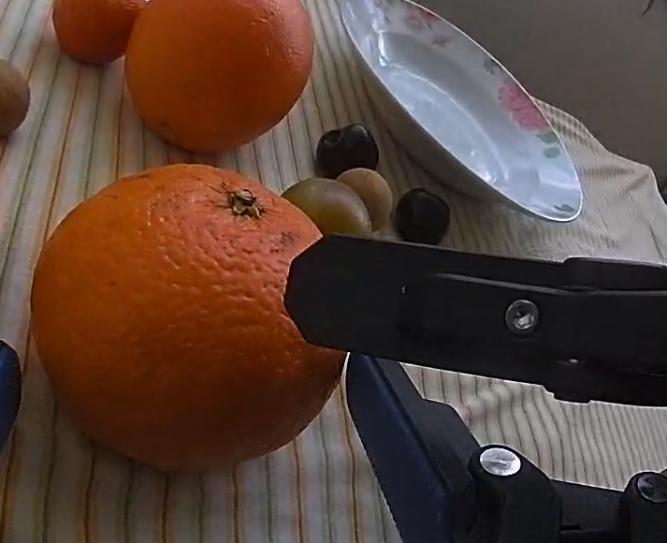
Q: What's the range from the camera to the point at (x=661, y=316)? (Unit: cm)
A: 6.6cm
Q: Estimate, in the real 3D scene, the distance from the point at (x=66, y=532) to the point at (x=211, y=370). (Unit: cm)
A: 5.0cm
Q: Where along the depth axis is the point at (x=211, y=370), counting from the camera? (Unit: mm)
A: 99mm
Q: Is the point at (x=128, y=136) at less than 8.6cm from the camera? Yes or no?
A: no
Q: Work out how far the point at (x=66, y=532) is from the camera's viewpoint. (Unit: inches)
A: 4.1in
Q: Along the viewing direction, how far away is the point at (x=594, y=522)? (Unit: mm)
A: 74mm
